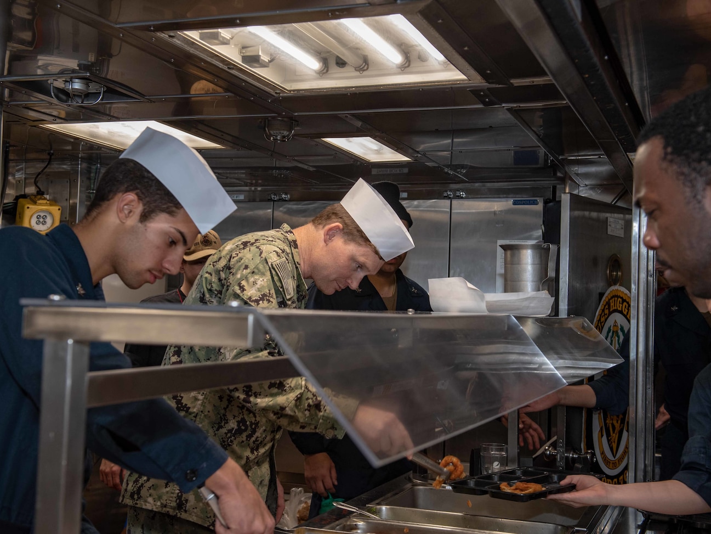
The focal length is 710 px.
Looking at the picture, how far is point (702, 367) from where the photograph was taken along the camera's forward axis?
2943mm

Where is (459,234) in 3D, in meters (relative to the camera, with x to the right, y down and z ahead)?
(0.63, -0.20, 4.34)

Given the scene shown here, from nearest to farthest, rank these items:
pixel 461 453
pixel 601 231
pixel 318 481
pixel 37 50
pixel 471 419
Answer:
pixel 471 419
pixel 37 50
pixel 318 481
pixel 601 231
pixel 461 453

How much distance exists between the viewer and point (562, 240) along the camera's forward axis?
9.34ft

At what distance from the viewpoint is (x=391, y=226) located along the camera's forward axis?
2.00 meters

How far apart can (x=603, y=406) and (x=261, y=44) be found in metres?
1.94

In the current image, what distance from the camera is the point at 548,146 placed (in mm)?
3173

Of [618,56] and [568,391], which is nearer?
[618,56]

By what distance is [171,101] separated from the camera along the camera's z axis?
105 inches

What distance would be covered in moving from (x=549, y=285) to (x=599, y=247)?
1.74 ft

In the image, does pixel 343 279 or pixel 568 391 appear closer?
pixel 343 279

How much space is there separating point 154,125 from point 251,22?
55.2 inches

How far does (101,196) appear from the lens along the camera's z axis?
4.40 ft

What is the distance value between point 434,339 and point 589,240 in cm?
189

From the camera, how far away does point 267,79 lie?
2.29m

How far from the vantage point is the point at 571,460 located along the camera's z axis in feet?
9.24

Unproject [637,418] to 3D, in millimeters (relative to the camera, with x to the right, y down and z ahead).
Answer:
(950, 509, 2391)

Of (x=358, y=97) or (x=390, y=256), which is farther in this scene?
(x=358, y=97)

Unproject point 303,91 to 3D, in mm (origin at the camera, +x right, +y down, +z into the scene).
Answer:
(-175, -592, 2408)

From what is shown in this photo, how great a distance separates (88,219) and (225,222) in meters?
3.68

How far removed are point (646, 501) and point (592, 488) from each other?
14cm

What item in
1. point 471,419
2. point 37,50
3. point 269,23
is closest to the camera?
point 471,419

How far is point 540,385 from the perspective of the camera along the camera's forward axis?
186 cm
